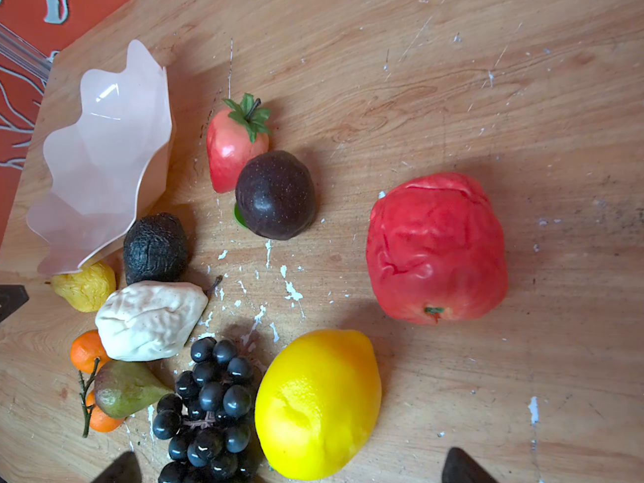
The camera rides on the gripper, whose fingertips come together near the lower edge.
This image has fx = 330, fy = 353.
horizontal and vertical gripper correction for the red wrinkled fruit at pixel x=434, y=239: Right: 6.3 cm, then up: 3.5 cm
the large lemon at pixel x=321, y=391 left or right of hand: Right
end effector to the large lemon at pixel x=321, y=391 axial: 7.0 cm
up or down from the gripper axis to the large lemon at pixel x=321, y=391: Down
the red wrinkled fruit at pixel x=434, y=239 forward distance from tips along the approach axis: 8.2 cm
